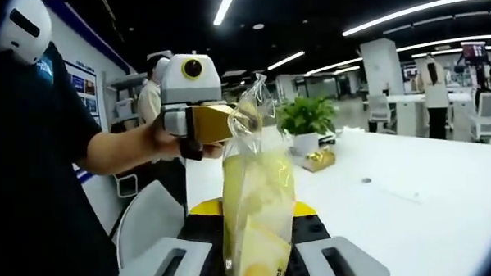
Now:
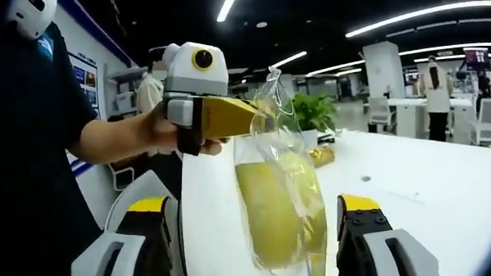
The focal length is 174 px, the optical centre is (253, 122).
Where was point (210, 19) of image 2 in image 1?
[206, 23]
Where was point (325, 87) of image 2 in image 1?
[323, 85]
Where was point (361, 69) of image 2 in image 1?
[360, 66]
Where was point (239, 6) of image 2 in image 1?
[236, 9]
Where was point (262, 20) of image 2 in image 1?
[259, 22]
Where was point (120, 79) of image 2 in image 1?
[119, 85]
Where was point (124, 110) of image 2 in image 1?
[124, 117]
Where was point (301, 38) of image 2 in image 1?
[298, 39]
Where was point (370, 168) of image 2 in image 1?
[370, 169]
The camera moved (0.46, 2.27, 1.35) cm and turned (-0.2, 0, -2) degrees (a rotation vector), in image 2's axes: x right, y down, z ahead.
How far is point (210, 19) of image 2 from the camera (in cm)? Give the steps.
In image 1: (206, 23)
Lens distortion: too large to triangulate
Estimated depth ~ 276.3 cm
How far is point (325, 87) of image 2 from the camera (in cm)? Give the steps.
In image 1: (323, 85)
Lens distortion: too large to triangulate
Estimated depth ~ 485.5 cm
